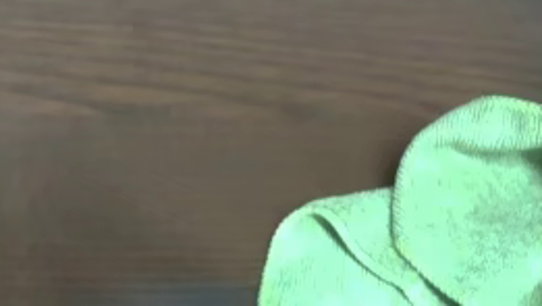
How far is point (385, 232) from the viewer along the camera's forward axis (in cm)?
30.2

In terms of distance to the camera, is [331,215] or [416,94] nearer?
[331,215]

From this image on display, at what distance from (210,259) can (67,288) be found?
2.26 inches

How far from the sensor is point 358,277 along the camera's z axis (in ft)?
0.92

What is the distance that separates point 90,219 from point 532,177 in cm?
20.3

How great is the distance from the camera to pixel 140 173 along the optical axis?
29.2cm

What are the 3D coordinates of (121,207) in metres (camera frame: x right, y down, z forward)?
(-0.063, 0.022, 0.277)

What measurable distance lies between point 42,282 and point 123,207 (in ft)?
0.16

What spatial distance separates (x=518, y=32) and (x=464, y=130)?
0.463 feet

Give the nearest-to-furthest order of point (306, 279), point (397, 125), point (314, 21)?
1. point (306, 279)
2. point (397, 125)
3. point (314, 21)

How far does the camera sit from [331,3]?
16.52 inches

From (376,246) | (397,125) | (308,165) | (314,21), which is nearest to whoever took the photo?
(376,246)

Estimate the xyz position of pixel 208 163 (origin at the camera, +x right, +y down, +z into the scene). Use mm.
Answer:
(-29, 5, 305)

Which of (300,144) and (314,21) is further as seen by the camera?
(314,21)

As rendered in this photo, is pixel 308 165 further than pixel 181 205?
Yes

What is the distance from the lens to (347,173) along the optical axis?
0.32 meters

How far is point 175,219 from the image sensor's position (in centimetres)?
27.9

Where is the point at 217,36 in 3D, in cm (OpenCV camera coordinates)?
(-3.1, -6.4, 37.2)

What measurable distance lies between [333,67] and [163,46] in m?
0.09

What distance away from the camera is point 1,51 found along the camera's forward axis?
0.33 metres

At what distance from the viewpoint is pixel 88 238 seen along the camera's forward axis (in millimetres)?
263

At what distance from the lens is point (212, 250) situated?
0.27 metres

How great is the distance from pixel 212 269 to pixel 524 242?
0.458 feet
